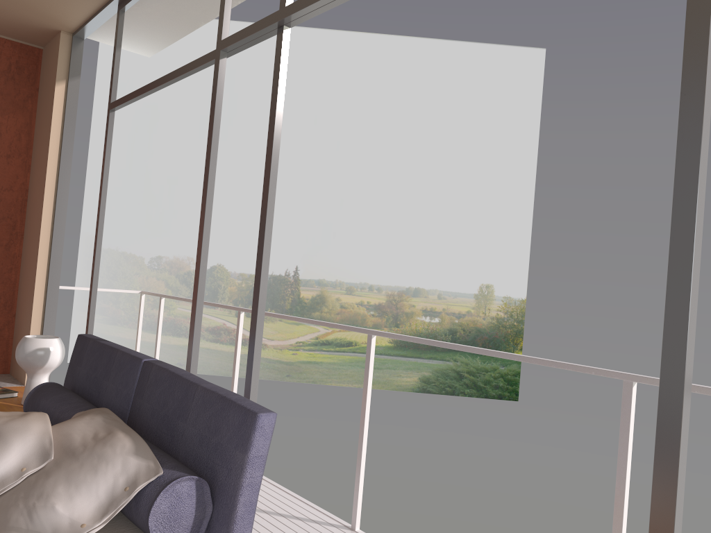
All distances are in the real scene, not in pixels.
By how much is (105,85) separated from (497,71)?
14.0 m

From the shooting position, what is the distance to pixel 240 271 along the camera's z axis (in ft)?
71.8

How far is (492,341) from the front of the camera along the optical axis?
21.9 meters

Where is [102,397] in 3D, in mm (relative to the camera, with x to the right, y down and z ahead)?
(-1032, 534, 2510)

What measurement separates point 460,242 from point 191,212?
380 inches

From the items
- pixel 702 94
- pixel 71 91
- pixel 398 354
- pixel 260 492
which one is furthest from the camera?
pixel 398 354

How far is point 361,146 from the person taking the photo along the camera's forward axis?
22039 mm

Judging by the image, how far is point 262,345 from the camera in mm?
21809

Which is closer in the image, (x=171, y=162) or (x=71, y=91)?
(x=71, y=91)

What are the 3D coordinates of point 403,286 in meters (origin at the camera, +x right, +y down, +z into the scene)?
(1.69, 0.70, 21.91)

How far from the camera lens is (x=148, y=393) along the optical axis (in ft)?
7.21

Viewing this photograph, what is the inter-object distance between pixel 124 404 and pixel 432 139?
20686mm

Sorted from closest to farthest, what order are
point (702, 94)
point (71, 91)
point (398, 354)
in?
point (702, 94) < point (71, 91) < point (398, 354)

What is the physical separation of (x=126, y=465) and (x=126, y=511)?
0.41 ft

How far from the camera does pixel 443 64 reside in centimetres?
2214

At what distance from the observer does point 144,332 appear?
2180 centimetres

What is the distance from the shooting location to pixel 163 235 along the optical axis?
21.9 m

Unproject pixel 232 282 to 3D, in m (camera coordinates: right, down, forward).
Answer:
(-4.35, 0.55, 21.86)

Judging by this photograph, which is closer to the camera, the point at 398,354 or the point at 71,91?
the point at 71,91

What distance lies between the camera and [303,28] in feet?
72.6

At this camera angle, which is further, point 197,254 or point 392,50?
point 392,50

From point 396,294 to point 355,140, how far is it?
225 inches

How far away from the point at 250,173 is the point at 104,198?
710 inches
